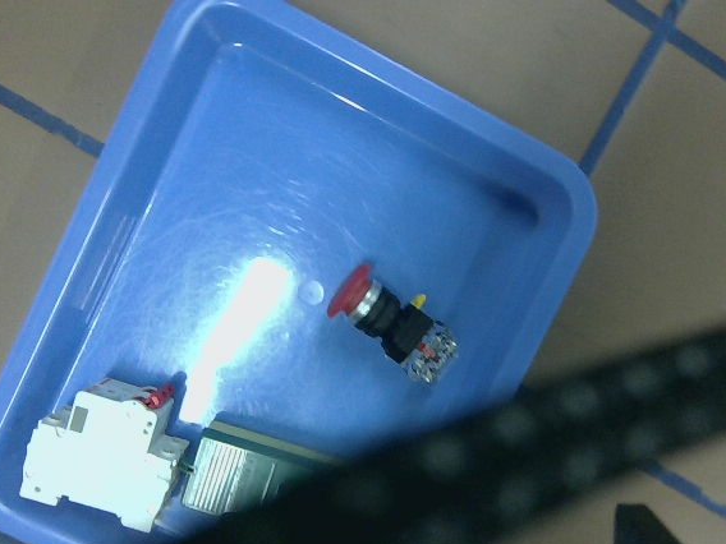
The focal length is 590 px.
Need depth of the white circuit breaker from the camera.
Approximately 12.2 in.
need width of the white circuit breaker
Approximately 2.9 in.
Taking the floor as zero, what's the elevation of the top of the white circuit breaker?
Approximately 1.7 in.
